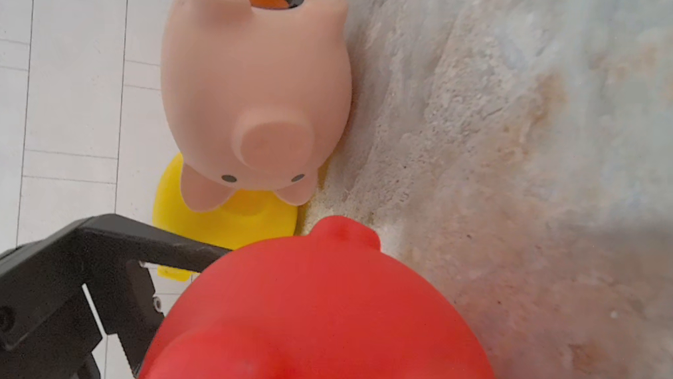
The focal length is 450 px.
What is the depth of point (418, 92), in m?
0.183
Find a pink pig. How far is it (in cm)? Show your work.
Position in the image: (254, 66)
Endpoints: (161, 76), (350, 76)
Size in pixels = 350 - 161 = 189 px
Physical size ≈ 9.2 cm
Depth = focal length * physical size / size in pixels = 450 * 9.2 / 189 = 21.9 cm
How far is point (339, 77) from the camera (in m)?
0.218
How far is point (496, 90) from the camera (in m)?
0.140
